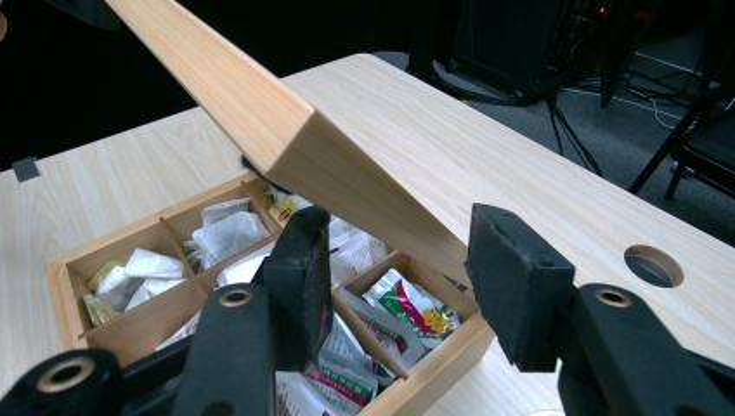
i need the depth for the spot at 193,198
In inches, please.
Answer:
Maybe 12.2 in.
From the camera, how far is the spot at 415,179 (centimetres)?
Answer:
Depth: 44.3 cm.
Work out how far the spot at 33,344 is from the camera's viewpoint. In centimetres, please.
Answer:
Estimated at 30.1 cm.
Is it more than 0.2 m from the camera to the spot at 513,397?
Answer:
Yes
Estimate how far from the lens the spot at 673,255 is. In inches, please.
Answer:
The camera is 14.4 in from the spot at 673,255.
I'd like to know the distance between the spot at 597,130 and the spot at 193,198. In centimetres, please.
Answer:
About 175.3 cm, straight-line.
